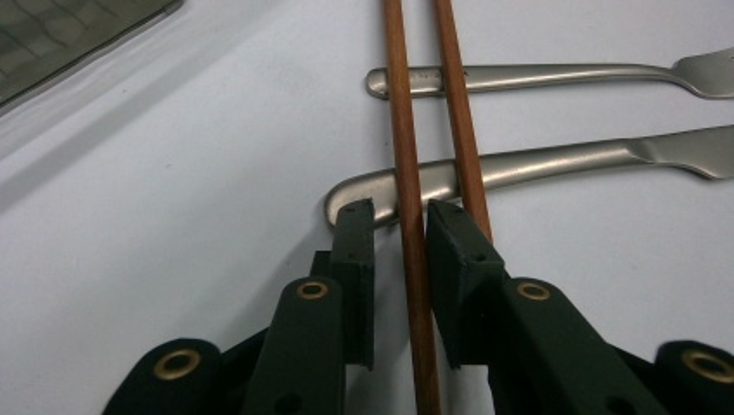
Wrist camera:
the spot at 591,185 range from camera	13.1 centimetres.
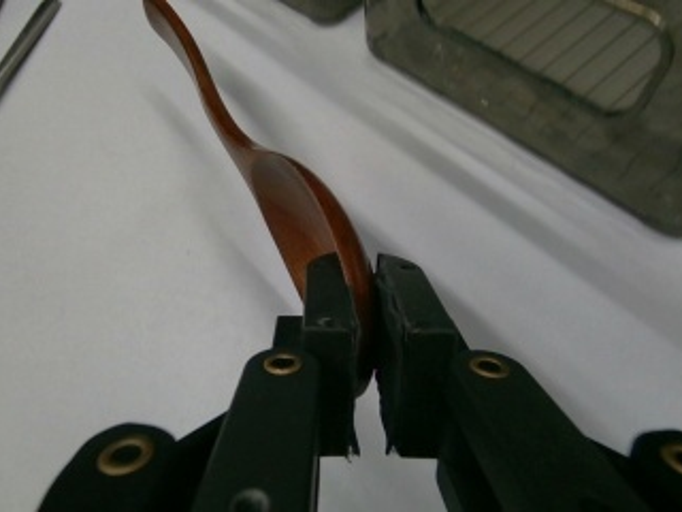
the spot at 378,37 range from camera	19.9 centimetres.
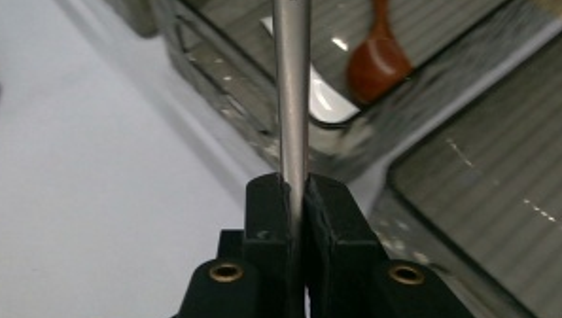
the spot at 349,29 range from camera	30.0 centimetres.
